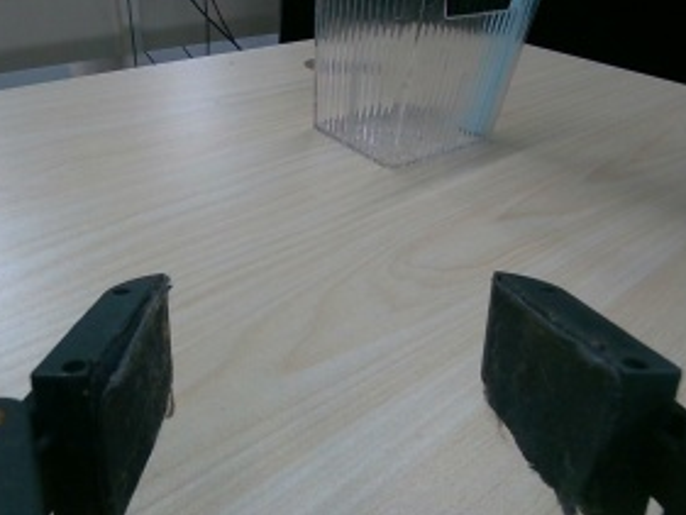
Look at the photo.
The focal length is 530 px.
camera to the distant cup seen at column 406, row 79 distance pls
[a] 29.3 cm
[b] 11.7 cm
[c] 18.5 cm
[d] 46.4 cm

[a]

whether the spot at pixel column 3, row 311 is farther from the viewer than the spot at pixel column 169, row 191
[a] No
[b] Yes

[a]

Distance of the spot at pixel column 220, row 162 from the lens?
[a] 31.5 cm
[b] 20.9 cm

[a]

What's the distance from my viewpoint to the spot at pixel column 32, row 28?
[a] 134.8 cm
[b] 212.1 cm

[a]

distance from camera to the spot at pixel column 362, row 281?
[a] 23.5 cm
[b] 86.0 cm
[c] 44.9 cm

[a]

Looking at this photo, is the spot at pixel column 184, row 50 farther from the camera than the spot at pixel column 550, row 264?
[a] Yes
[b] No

[a]

